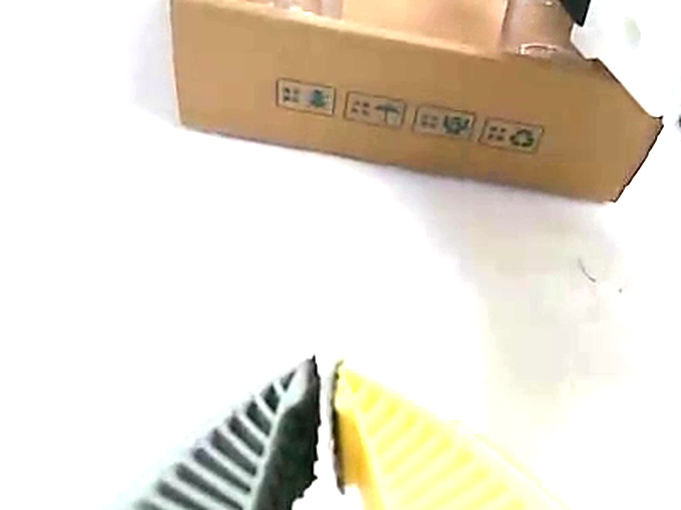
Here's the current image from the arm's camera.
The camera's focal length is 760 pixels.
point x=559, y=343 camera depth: 24 cm
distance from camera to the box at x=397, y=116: 27 cm
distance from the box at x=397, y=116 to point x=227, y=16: 7 cm
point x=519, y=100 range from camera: 26 cm
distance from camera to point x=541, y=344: 24 cm
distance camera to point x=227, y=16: 26 cm
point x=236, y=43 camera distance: 26 cm
